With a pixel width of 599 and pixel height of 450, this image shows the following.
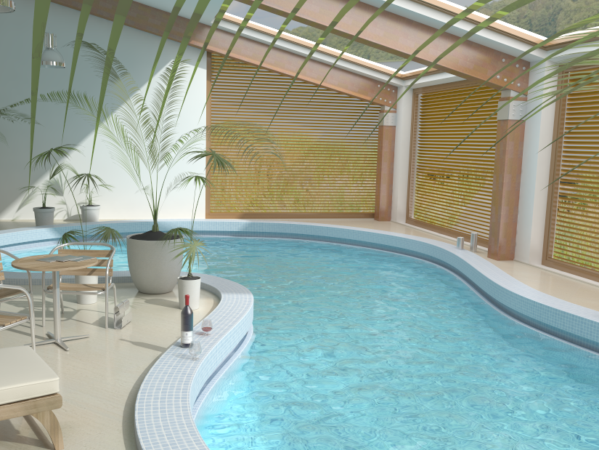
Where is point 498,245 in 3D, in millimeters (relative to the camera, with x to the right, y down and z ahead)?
(3130, 323, 10255)

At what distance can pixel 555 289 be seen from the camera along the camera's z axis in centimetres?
831

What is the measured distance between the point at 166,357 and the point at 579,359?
13.2 ft

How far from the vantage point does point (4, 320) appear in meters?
4.86

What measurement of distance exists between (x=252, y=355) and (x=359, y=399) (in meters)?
1.36

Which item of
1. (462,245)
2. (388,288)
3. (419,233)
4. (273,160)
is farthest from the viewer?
(273,160)

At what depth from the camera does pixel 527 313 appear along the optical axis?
24.5ft

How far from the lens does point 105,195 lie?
540 inches

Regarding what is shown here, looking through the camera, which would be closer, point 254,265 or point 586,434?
point 586,434

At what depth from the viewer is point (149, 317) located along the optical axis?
640cm

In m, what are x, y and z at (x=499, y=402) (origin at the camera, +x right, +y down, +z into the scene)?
(1.62, 1.43, 5.23)

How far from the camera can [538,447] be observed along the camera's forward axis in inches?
176

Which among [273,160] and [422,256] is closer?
[422,256]

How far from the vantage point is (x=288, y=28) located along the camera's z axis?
21281mm

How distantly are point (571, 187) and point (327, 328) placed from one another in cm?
1246

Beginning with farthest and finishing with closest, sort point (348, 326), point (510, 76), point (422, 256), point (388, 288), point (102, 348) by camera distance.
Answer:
point (422, 256) → point (510, 76) → point (388, 288) → point (348, 326) → point (102, 348)

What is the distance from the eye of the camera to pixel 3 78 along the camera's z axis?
42.3ft

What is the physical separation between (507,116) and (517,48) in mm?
1039

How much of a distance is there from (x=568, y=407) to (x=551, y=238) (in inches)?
203

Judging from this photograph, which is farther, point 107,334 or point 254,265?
point 254,265

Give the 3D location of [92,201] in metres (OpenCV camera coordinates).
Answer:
(-4.43, -0.51, 13.65)

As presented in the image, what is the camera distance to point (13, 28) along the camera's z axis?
12832 mm

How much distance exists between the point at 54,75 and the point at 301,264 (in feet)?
22.1
